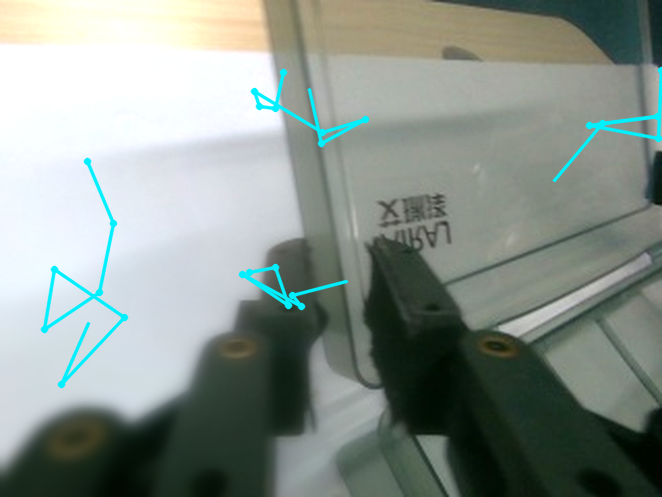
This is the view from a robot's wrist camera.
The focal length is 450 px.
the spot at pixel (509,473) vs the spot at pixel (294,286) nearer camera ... The spot at pixel (509,473).
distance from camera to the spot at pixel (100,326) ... 115 mm.
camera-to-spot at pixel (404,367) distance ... 76 mm.
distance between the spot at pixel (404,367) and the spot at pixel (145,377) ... 72 mm.
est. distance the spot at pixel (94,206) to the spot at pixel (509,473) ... 128 mm.
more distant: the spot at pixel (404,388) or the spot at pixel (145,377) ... The spot at pixel (145,377).
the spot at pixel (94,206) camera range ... 132 mm.
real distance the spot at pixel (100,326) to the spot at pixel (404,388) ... 83 mm.
